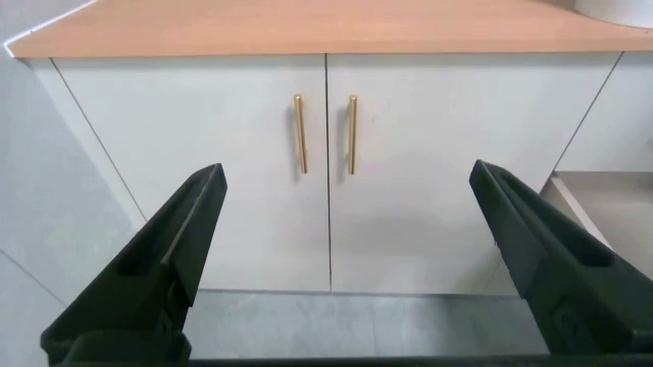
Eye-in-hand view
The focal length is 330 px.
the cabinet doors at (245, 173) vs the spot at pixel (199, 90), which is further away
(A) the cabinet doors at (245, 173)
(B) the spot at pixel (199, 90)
A
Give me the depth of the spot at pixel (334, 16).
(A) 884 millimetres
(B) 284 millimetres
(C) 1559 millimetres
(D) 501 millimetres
D
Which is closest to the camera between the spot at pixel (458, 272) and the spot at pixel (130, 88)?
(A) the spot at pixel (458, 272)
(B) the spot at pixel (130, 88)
B
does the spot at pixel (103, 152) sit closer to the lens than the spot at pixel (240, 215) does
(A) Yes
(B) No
A
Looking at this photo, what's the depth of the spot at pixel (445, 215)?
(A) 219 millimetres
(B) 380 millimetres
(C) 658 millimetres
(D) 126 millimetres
C
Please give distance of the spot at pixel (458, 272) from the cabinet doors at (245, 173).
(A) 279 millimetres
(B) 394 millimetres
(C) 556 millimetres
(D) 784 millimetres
C
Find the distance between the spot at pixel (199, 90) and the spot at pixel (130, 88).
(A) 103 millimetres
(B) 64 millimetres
A
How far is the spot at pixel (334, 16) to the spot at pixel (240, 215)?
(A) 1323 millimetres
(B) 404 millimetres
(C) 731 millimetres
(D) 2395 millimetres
B
